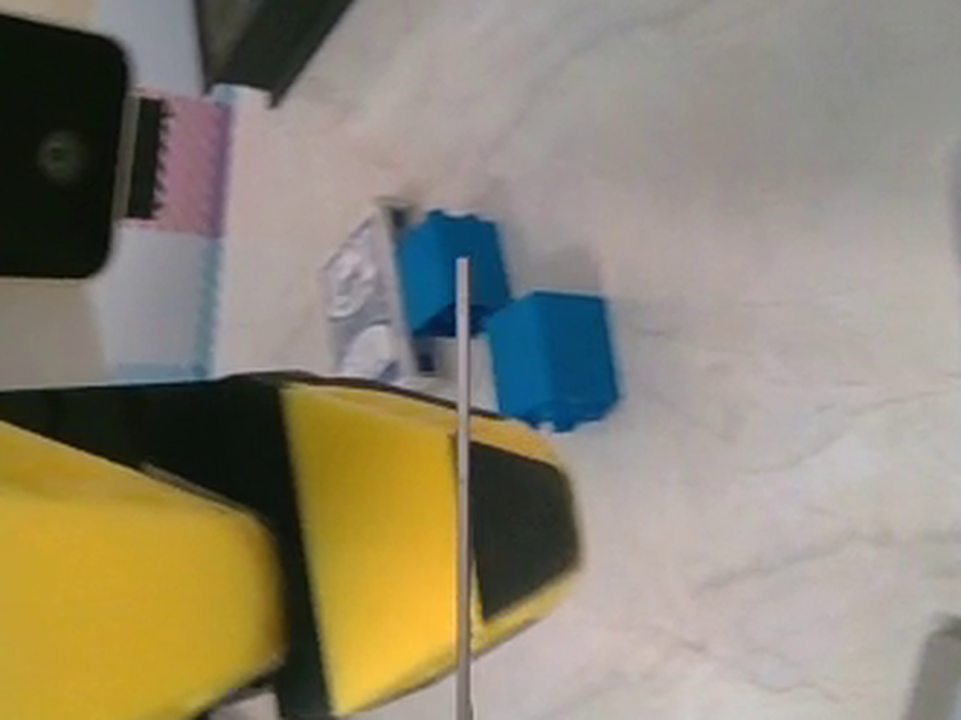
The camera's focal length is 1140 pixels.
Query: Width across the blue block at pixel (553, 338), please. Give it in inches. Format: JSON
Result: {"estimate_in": 1.6}
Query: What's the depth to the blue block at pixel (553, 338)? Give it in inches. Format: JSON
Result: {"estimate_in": 15.2}
